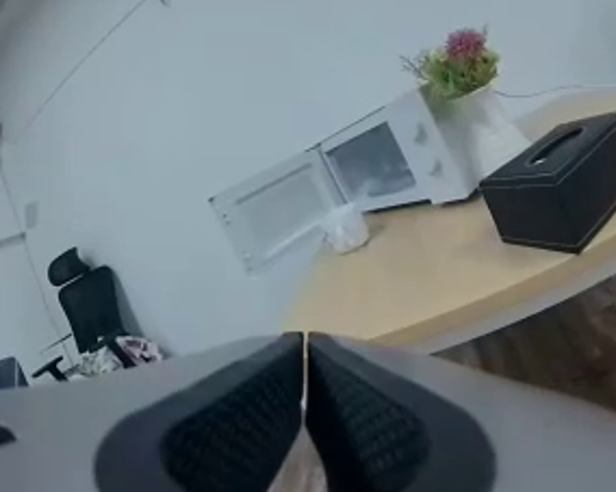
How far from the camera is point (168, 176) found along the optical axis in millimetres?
1624

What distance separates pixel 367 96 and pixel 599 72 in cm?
100.2

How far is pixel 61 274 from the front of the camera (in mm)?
1918

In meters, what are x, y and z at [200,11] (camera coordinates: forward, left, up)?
(1.273, 0.528, 1.102)

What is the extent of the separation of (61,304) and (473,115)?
256.6 centimetres

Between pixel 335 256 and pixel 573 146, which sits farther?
pixel 335 256

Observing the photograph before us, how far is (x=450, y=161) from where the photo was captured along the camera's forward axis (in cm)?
59.4

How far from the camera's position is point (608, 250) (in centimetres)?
30.4

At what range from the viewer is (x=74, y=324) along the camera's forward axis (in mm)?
1985

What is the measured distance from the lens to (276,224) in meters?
0.893

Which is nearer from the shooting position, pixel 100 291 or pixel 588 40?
pixel 588 40

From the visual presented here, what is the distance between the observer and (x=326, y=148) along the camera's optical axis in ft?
3.040

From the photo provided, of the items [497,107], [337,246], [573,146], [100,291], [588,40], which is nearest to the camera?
[573,146]

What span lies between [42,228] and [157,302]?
1.144m

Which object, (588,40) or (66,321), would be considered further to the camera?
(66,321)

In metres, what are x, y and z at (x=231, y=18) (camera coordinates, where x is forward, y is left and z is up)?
(1.251, 0.362, 1.031)

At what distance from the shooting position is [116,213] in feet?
5.936

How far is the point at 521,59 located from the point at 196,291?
194.6 centimetres

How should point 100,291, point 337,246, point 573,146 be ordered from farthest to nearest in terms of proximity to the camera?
point 100,291 → point 337,246 → point 573,146

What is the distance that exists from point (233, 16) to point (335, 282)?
4.369 ft

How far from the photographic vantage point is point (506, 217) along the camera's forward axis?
0.392 metres

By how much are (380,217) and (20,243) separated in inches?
100.13

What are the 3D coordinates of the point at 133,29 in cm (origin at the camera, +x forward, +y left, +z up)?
(138.8, 95.9, 112.6)
